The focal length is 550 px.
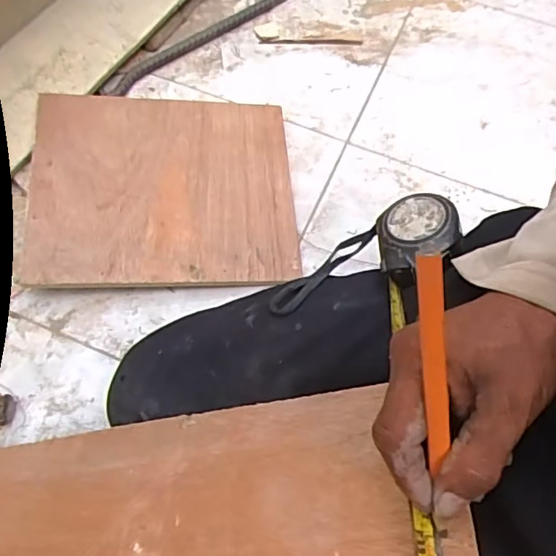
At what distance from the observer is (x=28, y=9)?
0.686 metres

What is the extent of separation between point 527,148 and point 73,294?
2.063ft

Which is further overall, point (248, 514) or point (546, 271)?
point (248, 514)

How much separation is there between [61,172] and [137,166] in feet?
0.283

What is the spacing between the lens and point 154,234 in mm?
620

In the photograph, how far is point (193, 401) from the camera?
41.7cm

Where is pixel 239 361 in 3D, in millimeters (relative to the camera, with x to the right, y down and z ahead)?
(-29, 62, 407)

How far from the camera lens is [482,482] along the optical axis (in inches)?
10.22

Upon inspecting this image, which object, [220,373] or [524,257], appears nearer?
[524,257]

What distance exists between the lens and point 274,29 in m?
0.850

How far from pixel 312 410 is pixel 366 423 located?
3.9 centimetres

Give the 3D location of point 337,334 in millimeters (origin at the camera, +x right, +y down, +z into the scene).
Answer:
(41, 39, 382)

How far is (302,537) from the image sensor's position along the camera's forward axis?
1.076 feet

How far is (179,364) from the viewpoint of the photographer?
1.432ft

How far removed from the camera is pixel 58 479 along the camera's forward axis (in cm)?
43.5

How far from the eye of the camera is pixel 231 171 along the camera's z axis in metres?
0.678

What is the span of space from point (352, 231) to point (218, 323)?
29.6 cm

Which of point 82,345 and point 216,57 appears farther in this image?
point 216,57

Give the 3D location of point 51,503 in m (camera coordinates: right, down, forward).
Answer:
(-0.176, 0.174, 0.425)

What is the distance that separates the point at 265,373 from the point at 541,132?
61.3 cm

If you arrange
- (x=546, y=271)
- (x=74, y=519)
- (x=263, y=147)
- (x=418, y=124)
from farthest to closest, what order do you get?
(x=418, y=124)
(x=263, y=147)
(x=74, y=519)
(x=546, y=271)

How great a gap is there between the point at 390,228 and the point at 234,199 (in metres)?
0.304

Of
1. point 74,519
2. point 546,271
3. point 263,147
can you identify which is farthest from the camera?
point 263,147
